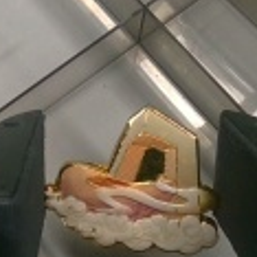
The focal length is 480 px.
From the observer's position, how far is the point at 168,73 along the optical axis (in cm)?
13.6

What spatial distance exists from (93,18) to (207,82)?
38mm

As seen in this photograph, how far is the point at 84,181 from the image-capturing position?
3.36 inches

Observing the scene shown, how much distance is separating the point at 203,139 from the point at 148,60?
27mm

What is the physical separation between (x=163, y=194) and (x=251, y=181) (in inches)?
0.59

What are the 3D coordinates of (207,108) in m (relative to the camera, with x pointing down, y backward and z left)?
(-0.005, -0.134, -0.021)

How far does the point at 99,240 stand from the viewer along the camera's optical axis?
3.44 inches

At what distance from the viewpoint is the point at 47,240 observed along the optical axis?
0.118m

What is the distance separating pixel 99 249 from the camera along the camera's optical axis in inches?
4.67

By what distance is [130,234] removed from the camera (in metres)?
0.087

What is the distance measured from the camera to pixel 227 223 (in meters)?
0.091

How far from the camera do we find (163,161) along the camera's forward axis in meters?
0.086

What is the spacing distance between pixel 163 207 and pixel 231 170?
1.4 cm

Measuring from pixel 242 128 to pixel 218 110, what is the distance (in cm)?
4.7

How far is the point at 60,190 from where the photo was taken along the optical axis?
87 millimetres

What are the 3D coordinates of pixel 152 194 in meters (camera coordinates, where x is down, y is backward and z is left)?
(0.012, -0.086, -0.004)

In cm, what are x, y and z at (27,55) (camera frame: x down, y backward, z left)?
(-2.1, -13.3, 2.9)

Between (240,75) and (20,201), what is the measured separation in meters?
0.089
